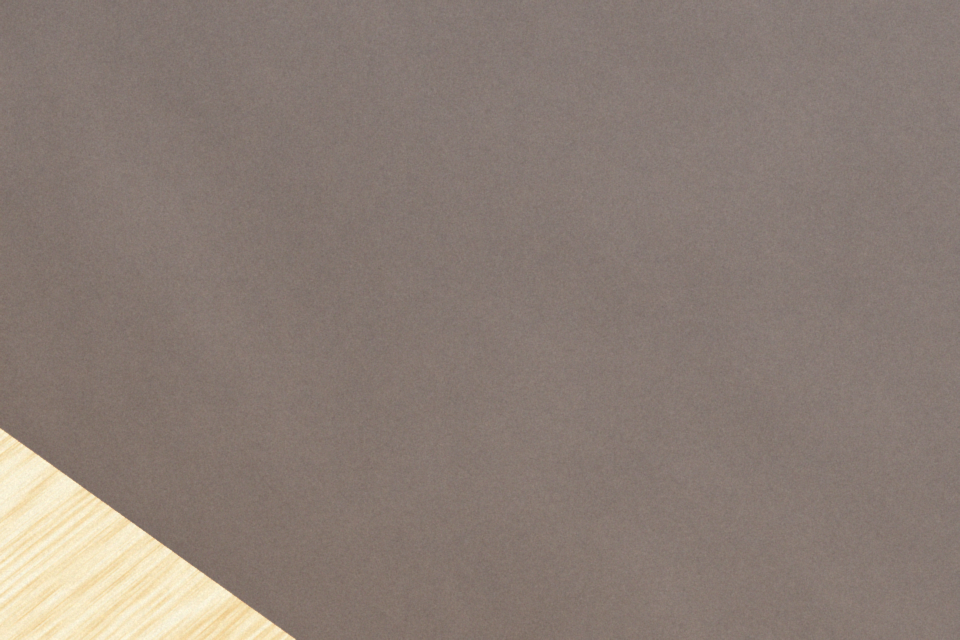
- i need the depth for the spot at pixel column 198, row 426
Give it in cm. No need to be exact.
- That's 36cm.
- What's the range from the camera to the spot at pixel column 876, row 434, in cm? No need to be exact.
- Somewhere near 24cm.
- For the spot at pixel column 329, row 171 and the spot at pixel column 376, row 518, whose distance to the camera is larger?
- The spot at pixel column 376, row 518 sits farther back.
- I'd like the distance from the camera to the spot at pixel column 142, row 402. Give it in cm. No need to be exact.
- I'd say 37cm.
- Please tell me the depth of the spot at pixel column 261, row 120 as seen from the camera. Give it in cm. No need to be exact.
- 30cm.
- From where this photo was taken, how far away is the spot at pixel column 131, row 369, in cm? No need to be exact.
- It's about 37cm away.
